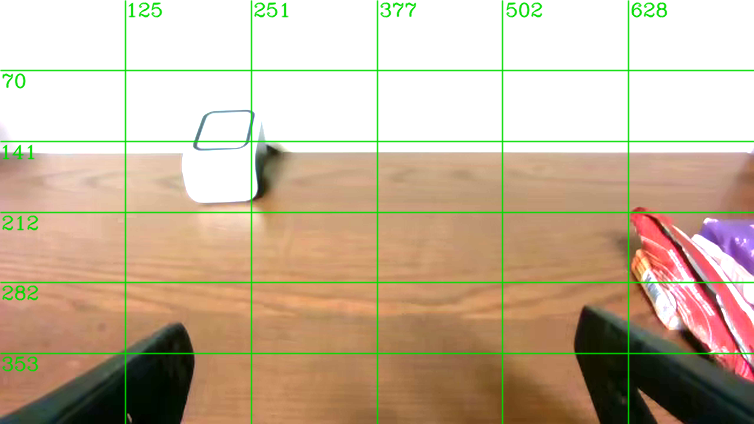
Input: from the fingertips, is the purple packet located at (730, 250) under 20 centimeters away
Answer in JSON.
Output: {"value": false}
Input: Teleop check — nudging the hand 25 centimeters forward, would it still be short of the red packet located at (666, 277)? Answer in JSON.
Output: {"value": false}
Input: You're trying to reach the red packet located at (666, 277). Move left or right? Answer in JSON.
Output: {"value": "right"}
